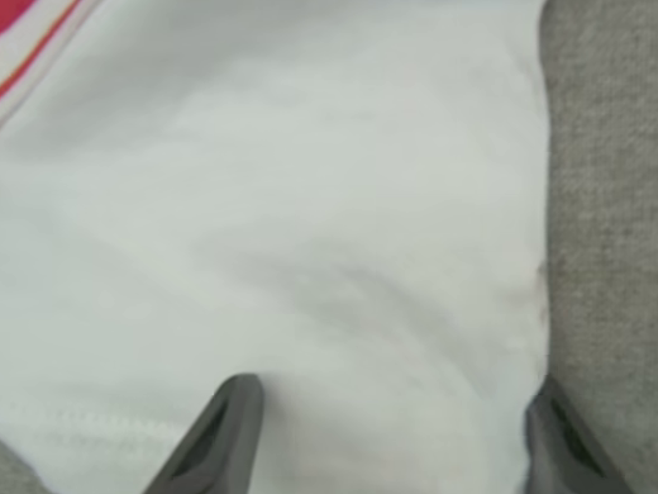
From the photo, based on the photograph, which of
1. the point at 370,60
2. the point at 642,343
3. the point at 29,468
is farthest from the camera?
the point at 29,468

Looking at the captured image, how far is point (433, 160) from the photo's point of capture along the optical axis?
9.5 centimetres

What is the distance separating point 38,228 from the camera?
0.408ft

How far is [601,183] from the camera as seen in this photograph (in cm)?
8.2

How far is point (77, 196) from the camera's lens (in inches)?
4.78

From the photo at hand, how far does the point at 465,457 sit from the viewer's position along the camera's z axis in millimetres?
93

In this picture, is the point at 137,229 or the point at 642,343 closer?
the point at 642,343

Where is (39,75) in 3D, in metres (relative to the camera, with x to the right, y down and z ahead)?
(-0.051, -0.030, 0.119)

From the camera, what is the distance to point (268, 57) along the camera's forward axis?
0.106 metres

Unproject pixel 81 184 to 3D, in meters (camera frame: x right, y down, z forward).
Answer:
(-0.046, -0.011, 0.121)

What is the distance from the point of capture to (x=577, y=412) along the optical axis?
0.274ft

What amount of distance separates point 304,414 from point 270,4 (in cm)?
6.5

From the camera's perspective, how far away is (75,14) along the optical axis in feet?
0.373

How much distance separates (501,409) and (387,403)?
0.059ft

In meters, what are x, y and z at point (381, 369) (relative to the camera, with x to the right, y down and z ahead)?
(0.008, 0.020, 0.098)

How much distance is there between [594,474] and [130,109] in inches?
3.75

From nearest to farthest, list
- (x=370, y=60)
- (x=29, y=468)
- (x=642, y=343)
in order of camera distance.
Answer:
(x=642, y=343)
(x=370, y=60)
(x=29, y=468)

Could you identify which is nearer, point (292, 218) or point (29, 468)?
point (292, 218)

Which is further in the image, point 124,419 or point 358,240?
point 124,419

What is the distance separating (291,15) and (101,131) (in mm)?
42

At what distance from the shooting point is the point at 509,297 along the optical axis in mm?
89

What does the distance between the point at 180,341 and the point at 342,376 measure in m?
0.031

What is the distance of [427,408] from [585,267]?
32mm
